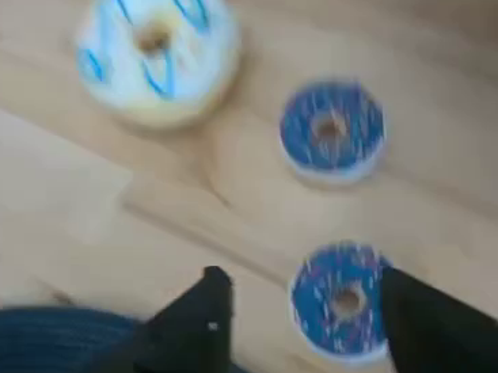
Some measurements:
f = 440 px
Would the larger cream donut seen at 158,44 get closer to the centre if the camera's view shifted left?
=> Yes.
Starting from the centre of the picture, which direction leads toward the small blue-iced donut seen at 335,300, left or right?
=> Right.
Which way should the gripper move sideways to bump into the larger cream donut seen at 158,44, right or left, from the camera's view?
=> Left.
With the least rotation, the arm should get the small blue-iced donut seen at 335,300 off the edge of the image. Should the camera yaw right or left?
=> Left.
